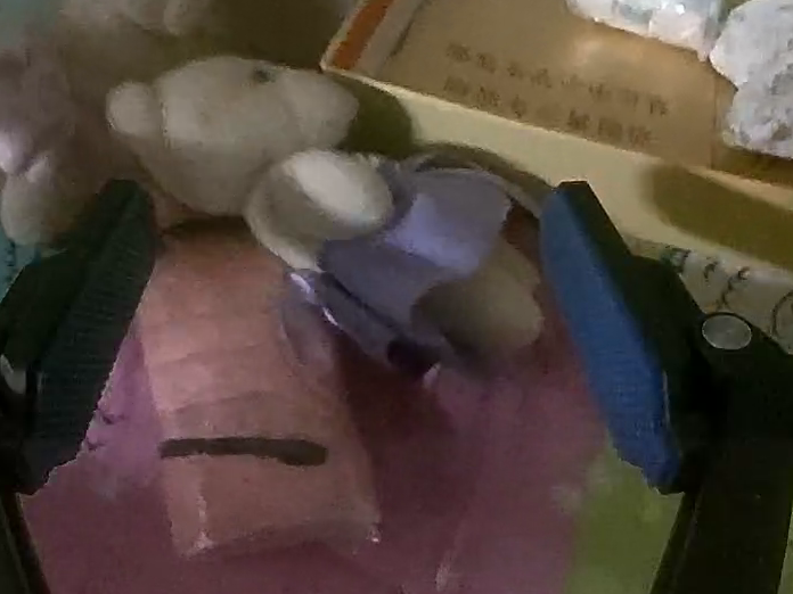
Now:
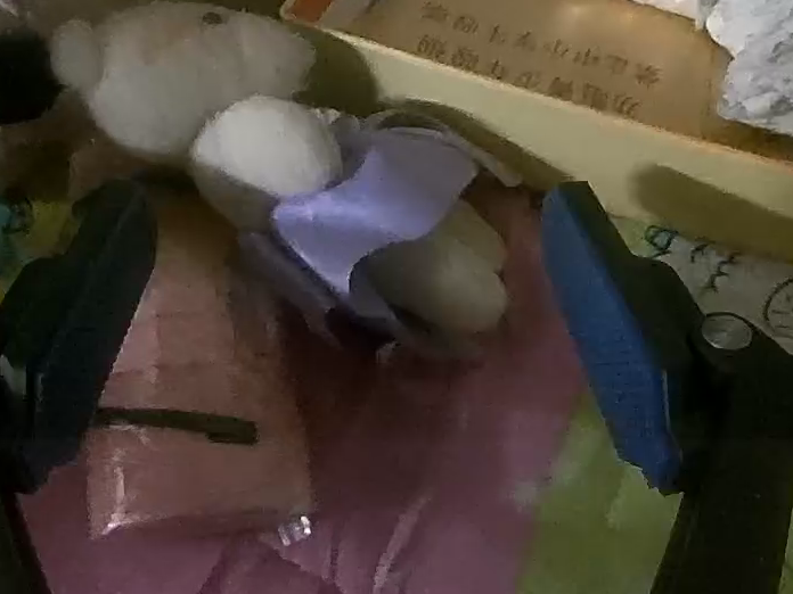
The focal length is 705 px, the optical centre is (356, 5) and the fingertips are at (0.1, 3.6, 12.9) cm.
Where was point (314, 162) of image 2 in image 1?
[369, 208]
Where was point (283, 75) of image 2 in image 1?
[331, 127]
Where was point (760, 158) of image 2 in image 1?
[764, 183]
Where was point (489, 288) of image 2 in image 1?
[525, 310]
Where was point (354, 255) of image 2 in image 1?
[412, 291]
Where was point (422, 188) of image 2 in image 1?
[469, 227]
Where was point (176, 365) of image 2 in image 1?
[241, 396]
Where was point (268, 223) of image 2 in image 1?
[323, 263]
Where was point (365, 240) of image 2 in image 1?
[416, 276]
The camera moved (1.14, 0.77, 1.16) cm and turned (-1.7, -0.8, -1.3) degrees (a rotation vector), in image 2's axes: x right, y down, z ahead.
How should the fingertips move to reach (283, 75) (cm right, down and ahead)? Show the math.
Match in image 1: (331, 127)
Lens distortion: small
With the camera's turn undone = (331, 127) rotated by (1.7, 0.8, 1.3) degrees = (338, 105)
Parallax in x = 338 - 283 = 55 px
Pixels from centre = 338 - 356 = -18 px
Depth = (focal length * move right - pixels from centre * move ahead) / parallax = (705 * 1.14 - (-18) * 1.16) / 55 = (803.7 - (-20.88)) / 55 = 824.58 / 55 = 15.0 cm
Right of the camera = (x - centre x) * depth / focal length = (283 - 356) * 15.0 / 705 = -1.6 cm
Down from the camera = (y - centre y) * depth / focal length = (75 - 5) * 15.0 / 705 = 1.5 cm
From the fingertips = (right, down, depth) - fingertips = (-1.6, 1.5, 15.0) - (0.1, 3.6, 12.9) = (-1.7, -2.1, 2.1) cm
Would the fingertips close on that exact spot? no
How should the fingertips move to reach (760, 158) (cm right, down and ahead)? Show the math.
Match in image 1: (764, 183)
Lens distortion: too large to triangulate
Depth by eye ~ 12.7 cm
Right of the camera ~ 8.4 cm
Down from the camera ~ 3.2 cm
From the fingertips = (right, down, depth) - fingertips = (8.4, 3.2, 12.7) - (0.1, 3.6, 12.9) = (8.3, -0.4, -0.2) cm
Would the fingertips close on that exact spot? no
